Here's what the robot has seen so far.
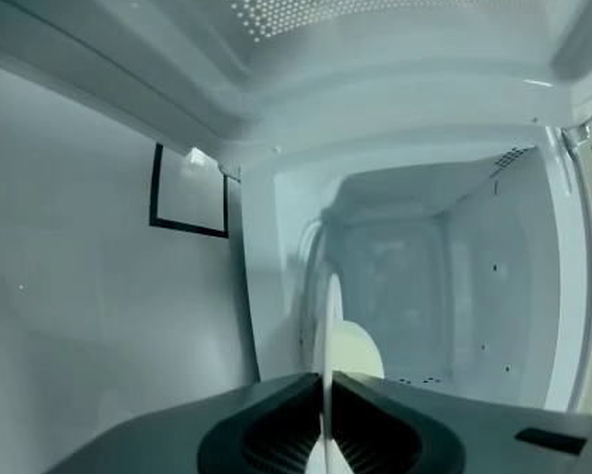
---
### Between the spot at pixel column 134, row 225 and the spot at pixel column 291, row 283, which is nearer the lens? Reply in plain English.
Comparing how far the spot at pixel column 291, row 283 and the spot at pixel column 134, row 225 are from the camera, the nearer is the spot at pixel column 134, row 225.

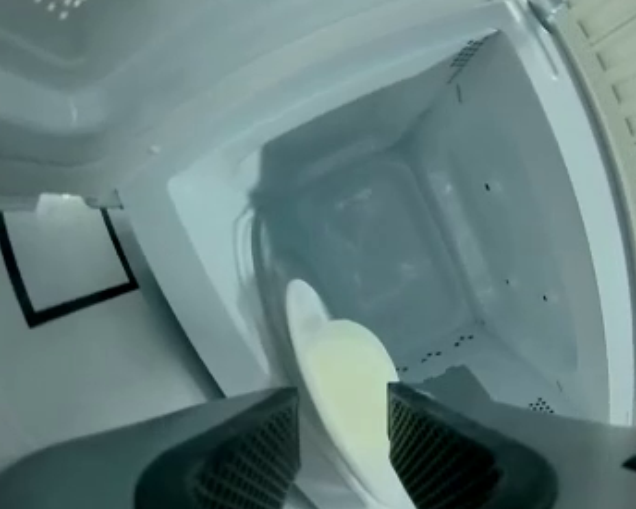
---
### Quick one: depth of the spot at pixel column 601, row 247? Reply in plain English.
The picture puts the spot at pixel column 601, row 247 at a depth of 0.111 m.

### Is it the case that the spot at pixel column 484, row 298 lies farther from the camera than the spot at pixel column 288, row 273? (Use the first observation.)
yep

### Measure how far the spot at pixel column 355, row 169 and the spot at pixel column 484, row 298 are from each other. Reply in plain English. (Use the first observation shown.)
The 3D distance between the spot at pixel column 355, row 169 and the spot at pixel column 484, row 298 comes to 0.232 m.

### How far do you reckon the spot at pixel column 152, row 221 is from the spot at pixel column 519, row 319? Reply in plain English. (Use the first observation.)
Measured point to point, the spot at pixel column 152, row 221 and the spot at pixel column 519, row 319 are 0.310 m apart.

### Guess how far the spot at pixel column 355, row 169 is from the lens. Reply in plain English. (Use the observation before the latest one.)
Measured from the camera, the spot at pixel column 355, row 169 is 0.145 m away.

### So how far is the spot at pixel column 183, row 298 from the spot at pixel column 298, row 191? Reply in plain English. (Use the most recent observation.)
The direct distance between the spot at pixel column 183, row 298 and the spot at pixel column 298, row 191 works out to 0.272 m.

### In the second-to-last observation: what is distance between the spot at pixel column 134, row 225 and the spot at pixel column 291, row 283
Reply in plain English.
The 3D distance between the spot at pixel column 134, row 225 and the spot at pixel column 291, row 283 comes to 0.101 m.

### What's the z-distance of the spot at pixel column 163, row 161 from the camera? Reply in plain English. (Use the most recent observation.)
The spot at pixel column 163, row 161 appears at a camera distance of 0.119 m.

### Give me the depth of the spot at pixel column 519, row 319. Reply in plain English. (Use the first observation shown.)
The z-distance from the camera to the spot at pixel column 519, row 319 is 0.130 m.

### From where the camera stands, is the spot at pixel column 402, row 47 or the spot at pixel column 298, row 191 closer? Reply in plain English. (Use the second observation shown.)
Out of the spot at pixel column 402, row 47 and the spot at pixel column 298, row 191, closest to the camera is the spot at pixel column 402, row 47.

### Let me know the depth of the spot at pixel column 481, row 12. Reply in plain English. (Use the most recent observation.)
The distance from the camera to the spot at pixel column 481, row 12 is 0.092 m.

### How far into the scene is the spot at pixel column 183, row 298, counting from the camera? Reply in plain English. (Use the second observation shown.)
From the lens, the spot at pixel column 183, row 298 is about 0.129 m away.

